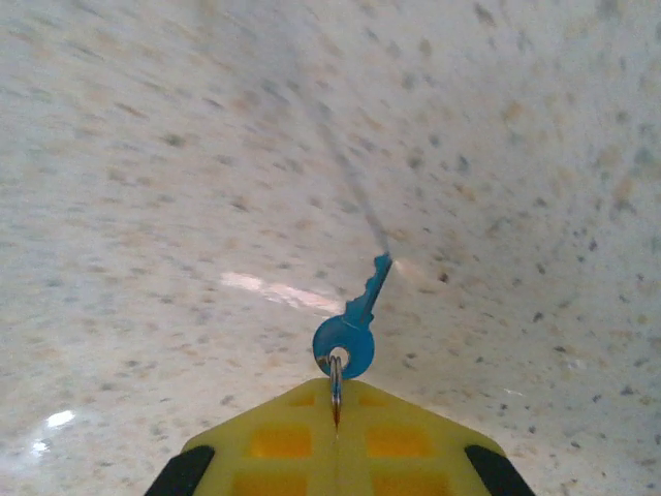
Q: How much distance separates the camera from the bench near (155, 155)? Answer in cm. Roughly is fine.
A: 11 cm.
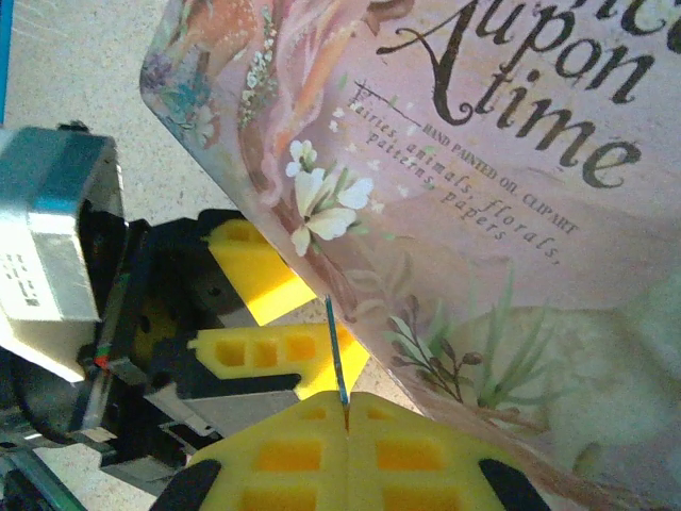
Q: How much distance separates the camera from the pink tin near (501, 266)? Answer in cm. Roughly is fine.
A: 10 cm.
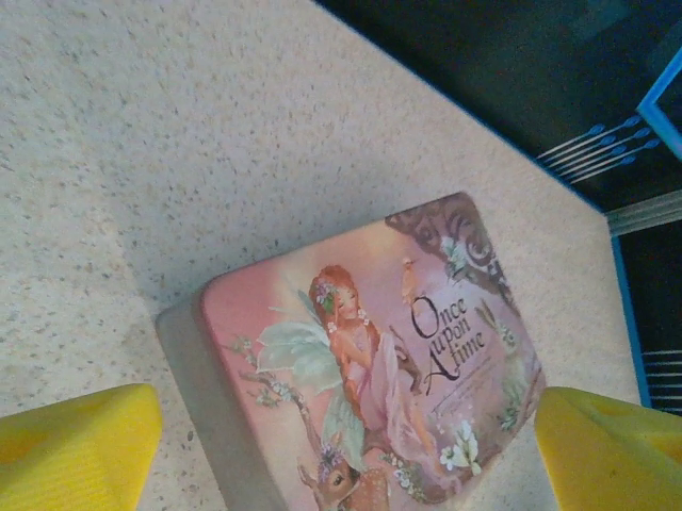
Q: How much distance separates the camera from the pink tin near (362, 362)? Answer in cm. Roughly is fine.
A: 23 cm.
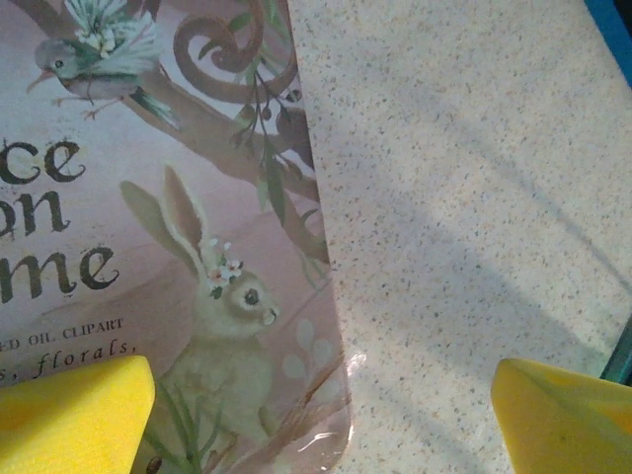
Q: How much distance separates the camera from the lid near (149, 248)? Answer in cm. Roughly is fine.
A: 10 cm.
